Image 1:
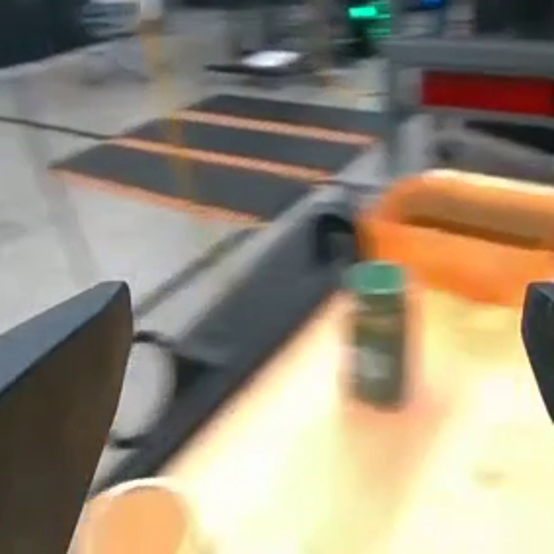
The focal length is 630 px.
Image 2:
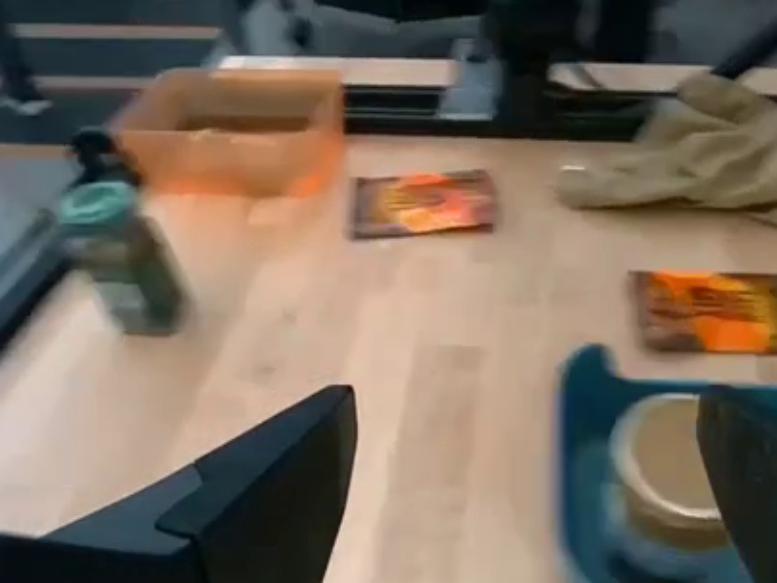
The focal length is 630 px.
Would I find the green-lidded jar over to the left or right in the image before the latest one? right
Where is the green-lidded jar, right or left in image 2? left
